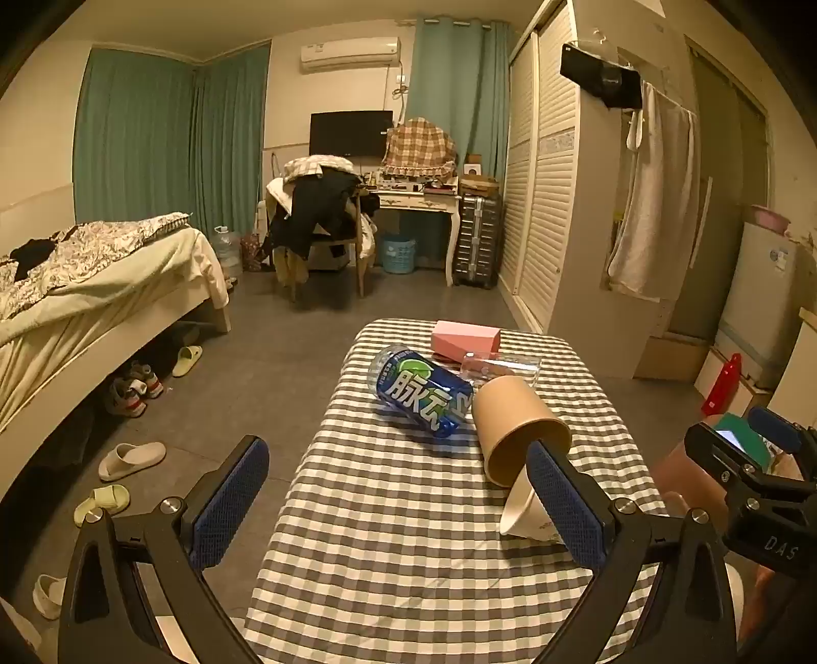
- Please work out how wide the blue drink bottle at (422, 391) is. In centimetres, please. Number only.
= 6.5
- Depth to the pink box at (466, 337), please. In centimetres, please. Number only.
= 43.4
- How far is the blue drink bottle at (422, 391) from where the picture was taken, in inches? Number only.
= 12.3
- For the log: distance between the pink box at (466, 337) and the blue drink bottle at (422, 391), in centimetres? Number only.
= 15.3
